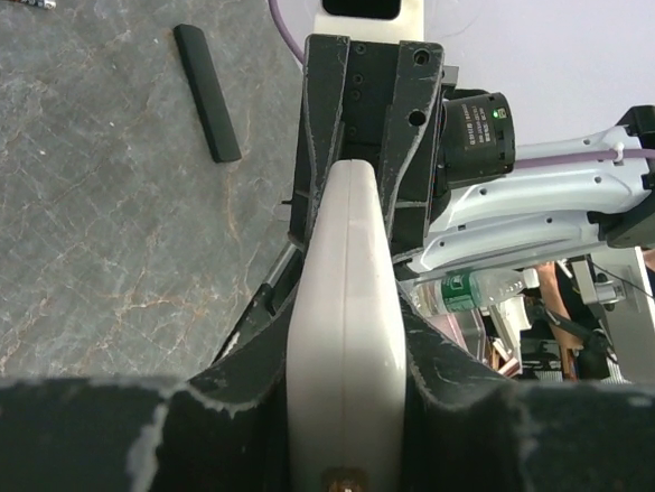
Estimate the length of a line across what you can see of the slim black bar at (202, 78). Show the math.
Real size ≈ 15.2 cm
Endpoints: (186, 25), (228, 162)
Size in the image = √((228 − 186)² + (162 − 25)²) = 143 px
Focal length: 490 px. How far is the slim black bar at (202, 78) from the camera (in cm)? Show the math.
Depth = focal length × real size ÷ size in the image = 490 × 15.2 ÷ 143 = 52.1 cm
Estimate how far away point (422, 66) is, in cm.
22.6
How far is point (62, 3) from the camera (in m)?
0.393
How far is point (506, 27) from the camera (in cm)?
68.7
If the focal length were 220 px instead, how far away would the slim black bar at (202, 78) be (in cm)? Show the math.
Depth = focal length × real size ÷ size in the image = 220 × 15.2 ÷ 143 = 23.4 cm
